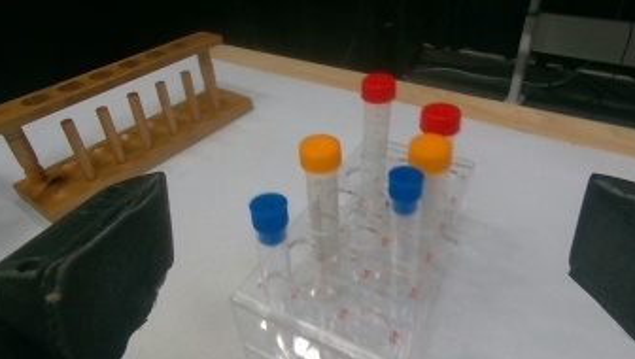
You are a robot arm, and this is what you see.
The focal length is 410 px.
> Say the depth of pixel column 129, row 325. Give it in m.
0.074 m.
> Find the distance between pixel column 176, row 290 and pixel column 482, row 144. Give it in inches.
12.2 in.
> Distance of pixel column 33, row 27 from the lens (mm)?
819 mm.
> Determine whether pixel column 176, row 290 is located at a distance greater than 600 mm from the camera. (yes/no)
No.
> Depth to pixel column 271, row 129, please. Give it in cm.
45.3 cm.
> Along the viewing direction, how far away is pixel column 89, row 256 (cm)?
6.3 cm.
